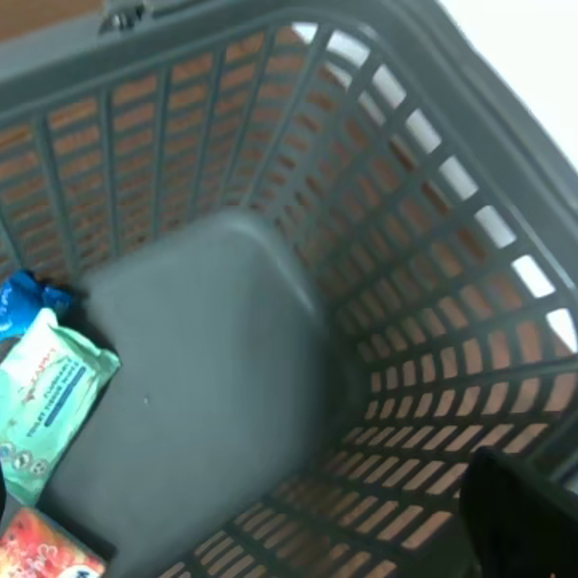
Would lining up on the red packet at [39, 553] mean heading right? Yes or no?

no

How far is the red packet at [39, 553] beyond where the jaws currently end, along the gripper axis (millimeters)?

178 millimeters

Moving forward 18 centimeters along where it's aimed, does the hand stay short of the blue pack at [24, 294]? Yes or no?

yes

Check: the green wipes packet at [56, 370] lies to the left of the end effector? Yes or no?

yes

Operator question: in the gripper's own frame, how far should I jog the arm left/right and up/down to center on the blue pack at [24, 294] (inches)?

6.3 inches left / 4.3 inches down

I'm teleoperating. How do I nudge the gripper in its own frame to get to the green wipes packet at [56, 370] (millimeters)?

133 millimeters left / 160 millimeters down / 261 millimeters forward

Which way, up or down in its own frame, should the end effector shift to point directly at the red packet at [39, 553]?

down

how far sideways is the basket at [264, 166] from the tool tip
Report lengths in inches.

1.1 inches right

